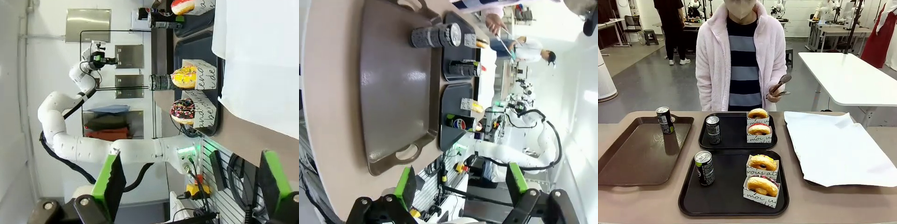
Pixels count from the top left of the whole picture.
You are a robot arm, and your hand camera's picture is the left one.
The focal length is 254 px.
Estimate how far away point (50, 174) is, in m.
3.433
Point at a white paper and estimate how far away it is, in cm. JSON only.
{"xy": [281, 17], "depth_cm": 34.1}
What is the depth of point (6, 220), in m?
2.115
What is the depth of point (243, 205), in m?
0.708
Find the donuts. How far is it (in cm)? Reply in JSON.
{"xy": [187, 78], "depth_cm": 55.5}
